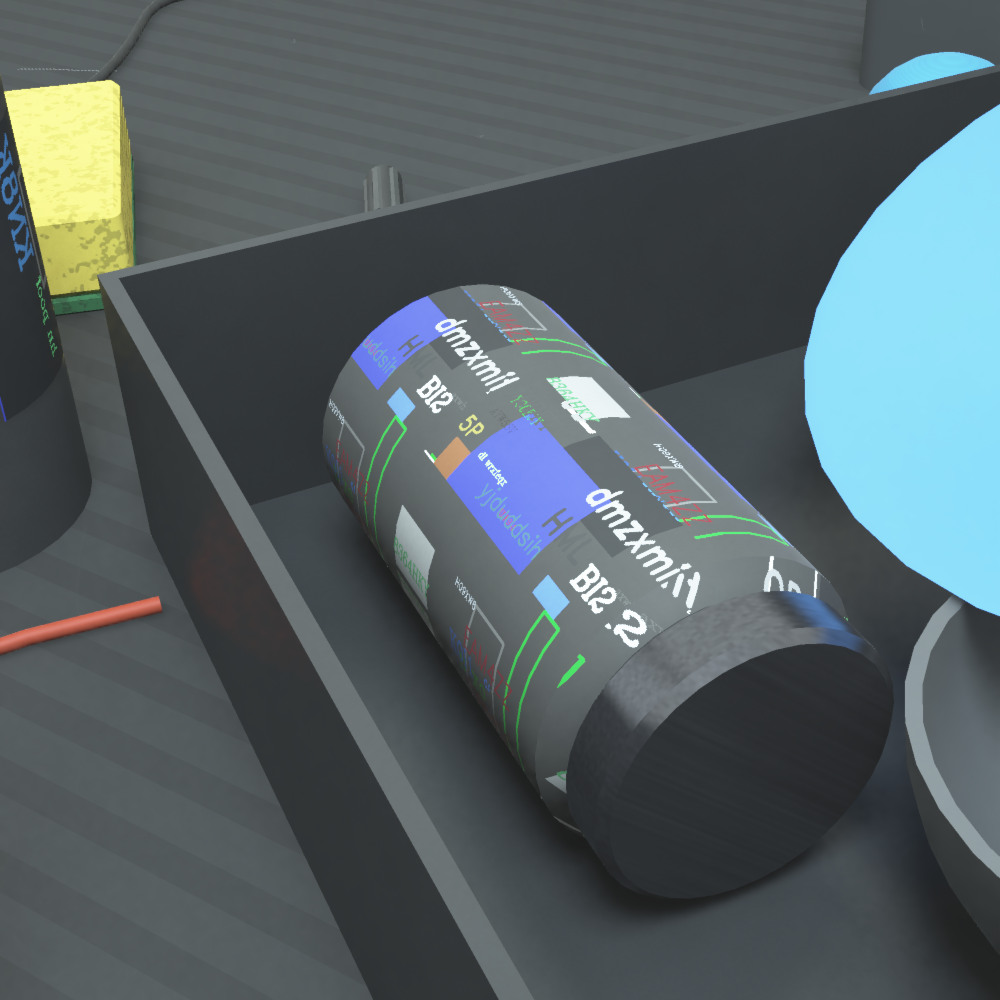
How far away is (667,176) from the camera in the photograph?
0.42 m

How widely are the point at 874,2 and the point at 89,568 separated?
38.1 cm

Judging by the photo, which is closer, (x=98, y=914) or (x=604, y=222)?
(x=98, y=914)

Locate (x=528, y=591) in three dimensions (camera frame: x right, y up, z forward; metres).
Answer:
(0.005, -0.017, 0.297)

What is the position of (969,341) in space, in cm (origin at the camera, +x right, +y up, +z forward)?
(10.7, 3.6, 36.7)

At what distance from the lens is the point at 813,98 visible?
24.66 inches

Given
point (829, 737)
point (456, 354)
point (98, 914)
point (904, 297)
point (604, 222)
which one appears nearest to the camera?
point (829, 737)

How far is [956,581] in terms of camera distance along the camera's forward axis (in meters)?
0.30

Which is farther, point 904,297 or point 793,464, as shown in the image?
point 793,464

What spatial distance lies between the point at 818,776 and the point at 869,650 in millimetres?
28

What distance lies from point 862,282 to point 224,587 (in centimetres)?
16.9

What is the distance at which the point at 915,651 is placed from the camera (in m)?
0.29

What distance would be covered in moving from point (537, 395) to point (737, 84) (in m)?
0.35

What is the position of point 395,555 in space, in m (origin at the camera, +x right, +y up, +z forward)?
(-0.022, -0.012, 0.343)

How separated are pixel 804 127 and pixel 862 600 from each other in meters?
0.13

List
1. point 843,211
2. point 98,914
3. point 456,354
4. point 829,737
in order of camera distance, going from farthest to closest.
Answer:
point 843,211 → point 456,354 → point 98,914 → point 829,737

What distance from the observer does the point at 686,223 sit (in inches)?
16.92

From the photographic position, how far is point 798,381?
45.7 centimetres

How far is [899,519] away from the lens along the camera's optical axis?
32.2cm

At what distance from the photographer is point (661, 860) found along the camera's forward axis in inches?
11.42

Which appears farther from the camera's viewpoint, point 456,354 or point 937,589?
point 937,589

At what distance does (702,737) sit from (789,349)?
21.7 cm

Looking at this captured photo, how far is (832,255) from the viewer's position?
0.46 meters
